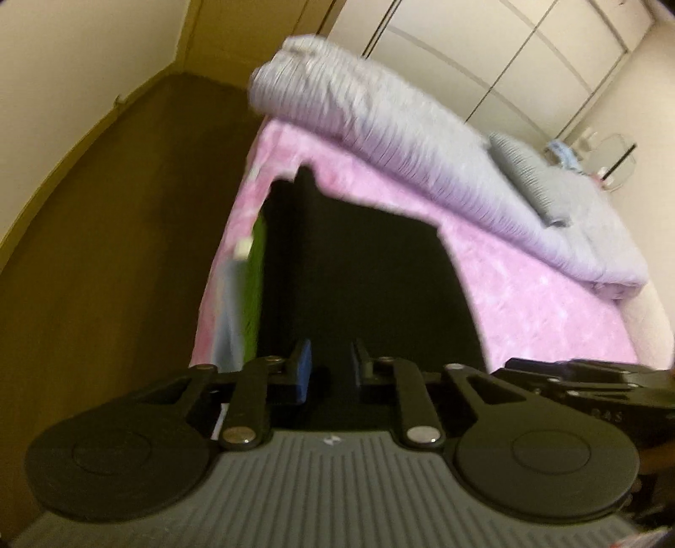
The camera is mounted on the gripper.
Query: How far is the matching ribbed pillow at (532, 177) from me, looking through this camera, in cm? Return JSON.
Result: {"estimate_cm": 92.6}
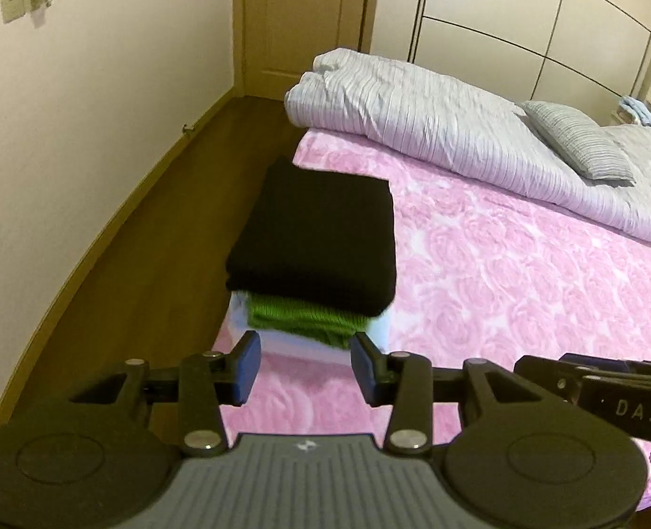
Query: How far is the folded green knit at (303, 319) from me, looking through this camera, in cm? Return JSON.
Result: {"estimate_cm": 42.9}
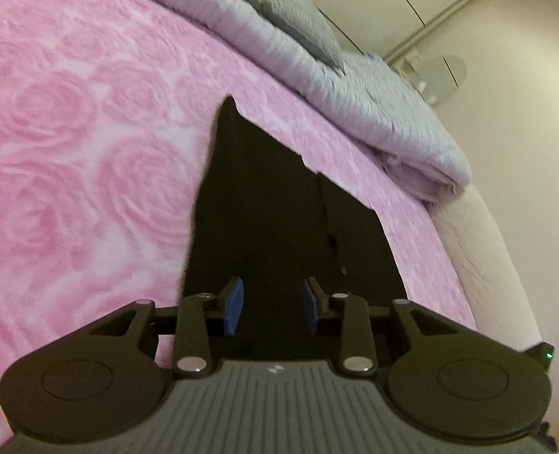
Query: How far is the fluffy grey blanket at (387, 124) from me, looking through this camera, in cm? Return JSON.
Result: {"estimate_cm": 84.3}
